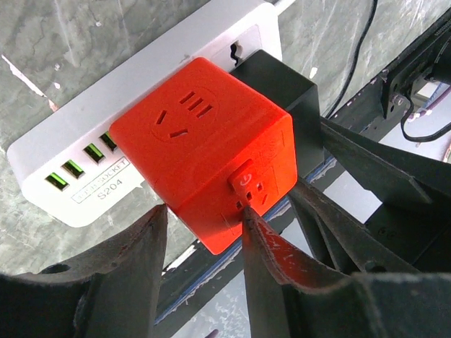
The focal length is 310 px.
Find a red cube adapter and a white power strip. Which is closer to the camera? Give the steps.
Red cube adapter: at (202, 136), depth ≈ 12.3 cm
White power strip: at (77, 175), depth ≈ 15.3 cm
Comparison: 12.3 < 15.3
Closer to the camera: red cube adapter
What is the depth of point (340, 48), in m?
0.271
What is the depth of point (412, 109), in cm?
42.1
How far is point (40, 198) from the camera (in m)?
0.148
